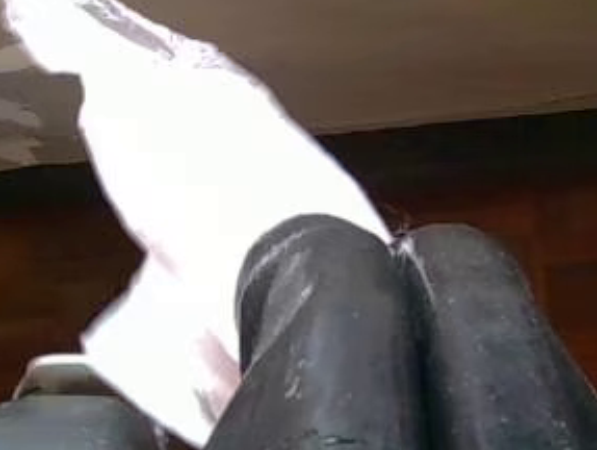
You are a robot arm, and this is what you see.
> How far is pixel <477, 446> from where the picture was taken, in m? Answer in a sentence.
The z-distance from the camera to pixel <477, 446> is 0.058 m.
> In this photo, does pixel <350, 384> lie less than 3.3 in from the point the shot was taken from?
Yes.
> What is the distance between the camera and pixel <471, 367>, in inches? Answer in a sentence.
From where the picture was taken, pixel <471, 367> is about 2.5 in away.
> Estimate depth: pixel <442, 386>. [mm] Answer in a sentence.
The z-distance from the camera to pixel <442, 386> is 63 mm.
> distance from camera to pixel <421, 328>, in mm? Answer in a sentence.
The distance between the lens and pixel <421, 328> is 72 mm.
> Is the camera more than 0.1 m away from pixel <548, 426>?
No.
